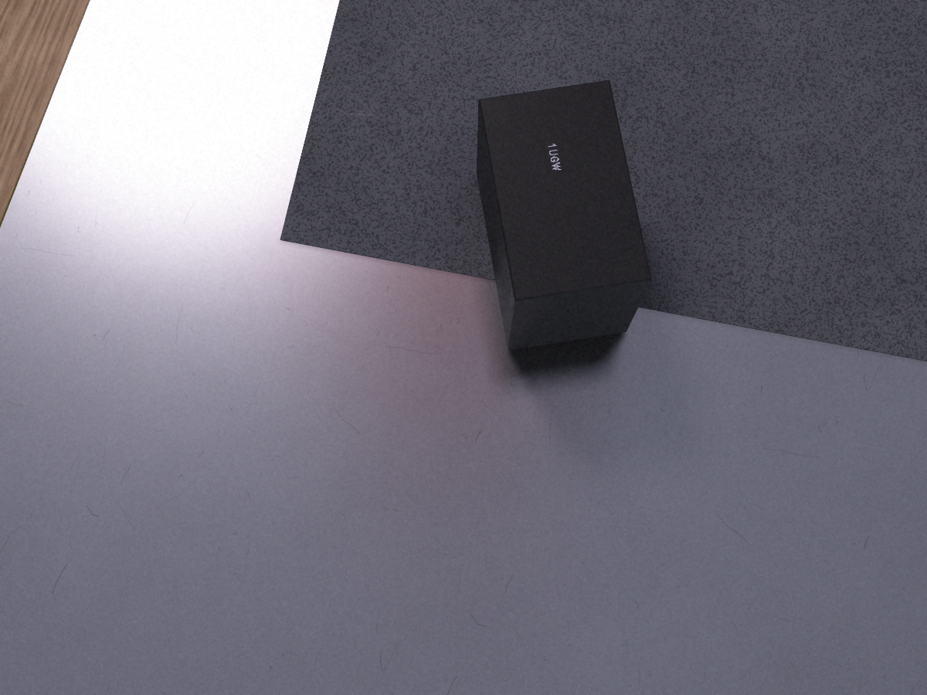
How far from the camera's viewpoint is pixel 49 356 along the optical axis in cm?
61.1

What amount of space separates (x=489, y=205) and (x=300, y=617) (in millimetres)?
217

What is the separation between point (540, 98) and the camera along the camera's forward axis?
550 millimetres

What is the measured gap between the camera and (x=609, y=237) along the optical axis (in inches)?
21.02

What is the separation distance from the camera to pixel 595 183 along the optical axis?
540mm

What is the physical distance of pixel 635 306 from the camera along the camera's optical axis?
22.38 inches

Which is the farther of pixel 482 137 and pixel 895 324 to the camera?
pixel 895 324

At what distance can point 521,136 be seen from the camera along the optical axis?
1.791ft

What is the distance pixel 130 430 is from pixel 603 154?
0.27m

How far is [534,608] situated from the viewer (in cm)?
58.0

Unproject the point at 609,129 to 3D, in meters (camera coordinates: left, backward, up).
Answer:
(-0.065, -0.547, 0.098)

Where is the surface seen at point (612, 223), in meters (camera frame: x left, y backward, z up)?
(-0.066, -0.535, 0.055)

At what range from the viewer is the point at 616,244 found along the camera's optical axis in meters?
0.53

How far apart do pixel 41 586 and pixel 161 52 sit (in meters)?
0.28

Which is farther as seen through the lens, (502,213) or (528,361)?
(528,361)

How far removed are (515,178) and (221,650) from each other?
0.26m

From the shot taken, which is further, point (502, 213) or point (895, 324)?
point (895, 324)
